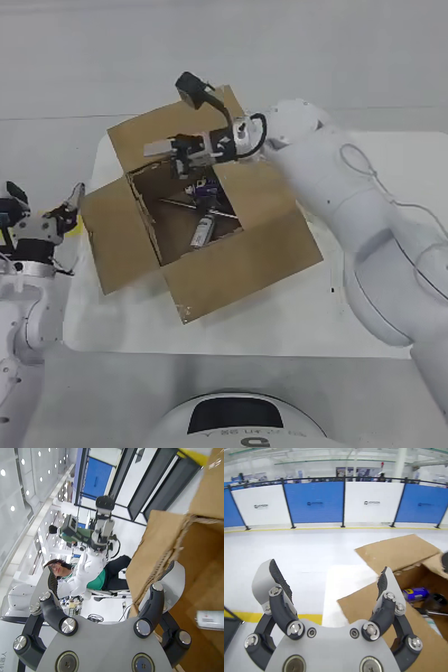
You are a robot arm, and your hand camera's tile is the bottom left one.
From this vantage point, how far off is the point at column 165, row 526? roughly 213 mm
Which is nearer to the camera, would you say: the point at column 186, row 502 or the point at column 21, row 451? the point at column 186, row 502
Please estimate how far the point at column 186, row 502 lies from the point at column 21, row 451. roughly 5161 mm
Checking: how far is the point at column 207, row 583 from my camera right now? roughly 244 mm
